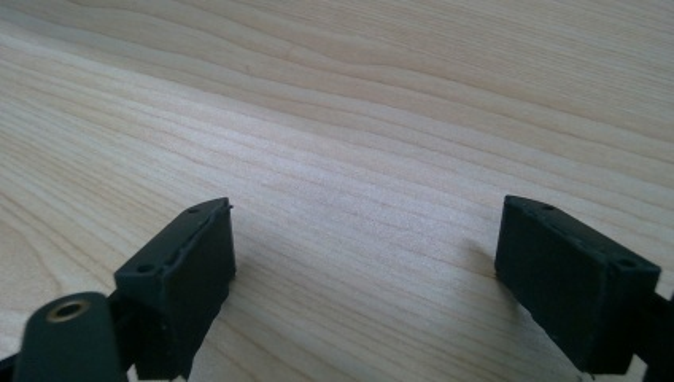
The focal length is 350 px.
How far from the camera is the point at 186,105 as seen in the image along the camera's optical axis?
0.456ft

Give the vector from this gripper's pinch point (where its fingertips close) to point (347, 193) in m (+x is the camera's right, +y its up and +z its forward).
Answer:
(-0.005, 0.006, 0.007)

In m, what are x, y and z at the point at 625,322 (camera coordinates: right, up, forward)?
(0.053, -0.024, 0.062)

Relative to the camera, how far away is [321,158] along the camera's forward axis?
0.127m

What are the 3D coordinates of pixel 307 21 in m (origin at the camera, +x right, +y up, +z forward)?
(-0.014, 0.081, 0.165)

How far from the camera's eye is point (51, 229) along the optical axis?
0.370 feet

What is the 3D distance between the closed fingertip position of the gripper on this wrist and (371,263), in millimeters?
17

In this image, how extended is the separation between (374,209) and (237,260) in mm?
47

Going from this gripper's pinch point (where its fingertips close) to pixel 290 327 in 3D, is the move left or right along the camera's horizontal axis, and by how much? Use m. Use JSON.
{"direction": "left", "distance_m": 0.022}

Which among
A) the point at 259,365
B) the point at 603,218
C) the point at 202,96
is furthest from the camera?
the point at 202,96

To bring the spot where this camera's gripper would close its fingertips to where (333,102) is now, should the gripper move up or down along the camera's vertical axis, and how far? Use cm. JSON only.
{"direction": "up", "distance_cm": 4.2}

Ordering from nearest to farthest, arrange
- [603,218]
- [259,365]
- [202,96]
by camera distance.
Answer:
[259,365] → [603,218] → [202,96]

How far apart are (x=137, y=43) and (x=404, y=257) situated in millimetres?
151

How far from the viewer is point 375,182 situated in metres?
0.122

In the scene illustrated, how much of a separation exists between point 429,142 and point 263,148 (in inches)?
2.47

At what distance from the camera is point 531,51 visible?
6.13 inches

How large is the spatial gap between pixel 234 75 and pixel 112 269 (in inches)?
3.48

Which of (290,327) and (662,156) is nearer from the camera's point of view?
(290,327)

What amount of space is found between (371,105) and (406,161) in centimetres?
2.9

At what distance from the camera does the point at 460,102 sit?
140 mm

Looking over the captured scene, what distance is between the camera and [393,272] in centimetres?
10.6

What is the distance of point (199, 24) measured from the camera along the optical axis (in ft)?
0.537

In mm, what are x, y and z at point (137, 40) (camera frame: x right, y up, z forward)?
(-92, 69, 158)

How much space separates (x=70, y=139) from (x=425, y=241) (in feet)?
0.446

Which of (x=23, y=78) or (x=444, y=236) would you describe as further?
(x=23, y=78)

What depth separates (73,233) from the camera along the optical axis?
11.2cm

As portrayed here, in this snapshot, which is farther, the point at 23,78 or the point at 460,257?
the point at 23,78
